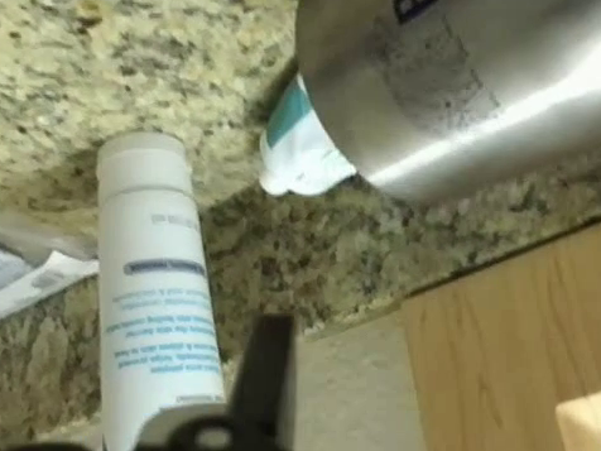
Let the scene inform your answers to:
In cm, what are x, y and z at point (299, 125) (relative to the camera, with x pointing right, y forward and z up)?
(0.0, 35.0, 3.7)

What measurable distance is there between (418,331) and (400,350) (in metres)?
0.024

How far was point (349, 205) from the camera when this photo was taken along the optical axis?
40.0 cm

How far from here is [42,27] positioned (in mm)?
315

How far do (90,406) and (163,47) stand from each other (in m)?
0.222

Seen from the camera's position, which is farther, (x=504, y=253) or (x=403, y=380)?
(x=403, y=380)

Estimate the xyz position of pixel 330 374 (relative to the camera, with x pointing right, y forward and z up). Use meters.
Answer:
(0.014, 0.409, -0.066)

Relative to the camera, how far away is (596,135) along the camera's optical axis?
0.247m

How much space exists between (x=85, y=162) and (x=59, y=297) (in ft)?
0.466

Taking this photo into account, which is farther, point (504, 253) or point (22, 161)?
point (22, 161)

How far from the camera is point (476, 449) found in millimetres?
333

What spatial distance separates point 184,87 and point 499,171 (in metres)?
0.144

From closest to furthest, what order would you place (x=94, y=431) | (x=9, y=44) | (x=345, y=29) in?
(x=345, y=29) < (x=9, y=44) < (x=94, y=431)

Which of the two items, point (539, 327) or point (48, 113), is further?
point (48, 113)

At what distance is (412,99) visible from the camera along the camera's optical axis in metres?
0.247

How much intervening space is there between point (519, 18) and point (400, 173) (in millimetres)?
61

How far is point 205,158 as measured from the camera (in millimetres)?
413

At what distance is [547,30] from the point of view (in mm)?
222

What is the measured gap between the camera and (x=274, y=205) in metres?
0.430

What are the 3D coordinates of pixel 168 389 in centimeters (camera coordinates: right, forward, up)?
(-4.7, 34.1, -6.0)

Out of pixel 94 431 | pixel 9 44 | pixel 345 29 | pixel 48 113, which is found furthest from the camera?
pixel 94 431

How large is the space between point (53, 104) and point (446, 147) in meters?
0.171

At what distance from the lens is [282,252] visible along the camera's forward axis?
42.1cm
